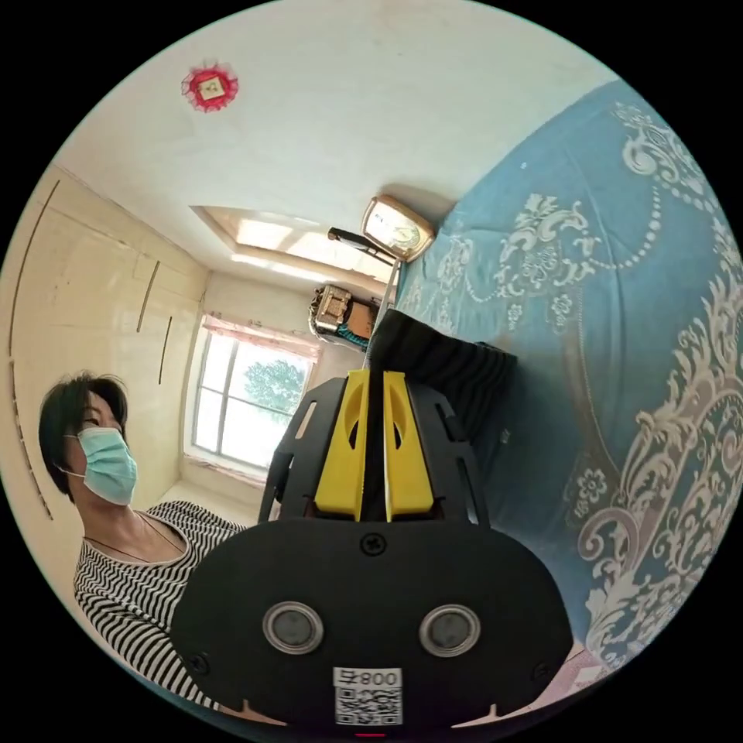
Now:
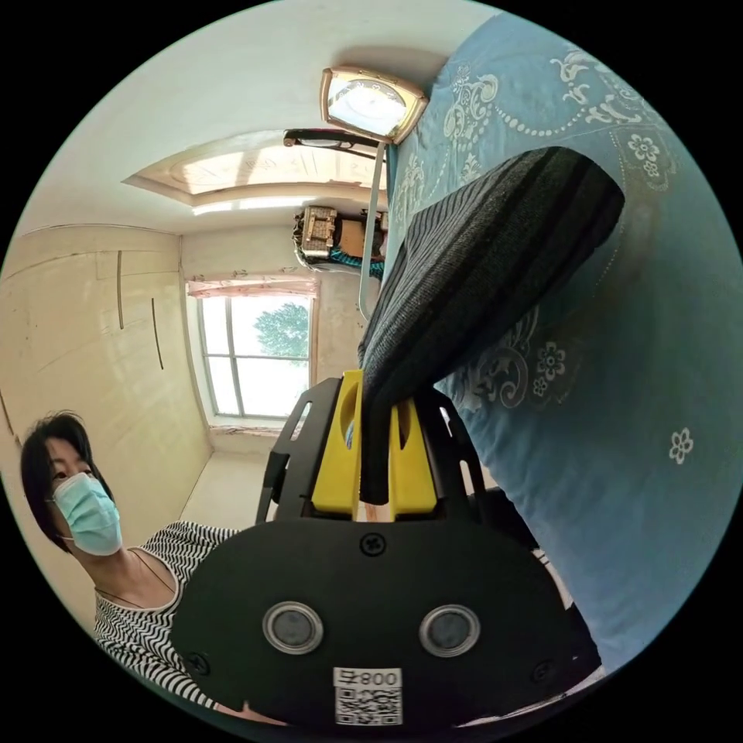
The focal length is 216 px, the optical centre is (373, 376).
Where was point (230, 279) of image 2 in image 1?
[244, 325]
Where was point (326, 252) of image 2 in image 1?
[335, 327]
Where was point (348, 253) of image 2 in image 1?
[353, 331]
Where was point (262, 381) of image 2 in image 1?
[245, 426]
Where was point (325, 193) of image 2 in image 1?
[344, 278]
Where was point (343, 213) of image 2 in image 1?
[355, 297]
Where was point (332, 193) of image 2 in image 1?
[350, 279]
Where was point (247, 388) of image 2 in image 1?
[229, 429]
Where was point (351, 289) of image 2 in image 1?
[348, 362]
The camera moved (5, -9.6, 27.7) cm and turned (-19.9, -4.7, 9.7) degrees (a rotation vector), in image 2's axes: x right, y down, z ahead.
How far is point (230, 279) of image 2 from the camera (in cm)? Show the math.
In image 1: (244, 325)
Lens distortion: too large to triangulate
Depth by eye ≈ 254.3 cm
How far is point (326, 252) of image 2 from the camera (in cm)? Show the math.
In image 1: (335, 327)
Lens distortion: too large to triangulate
Depth by eye ≈ 200.1 cm
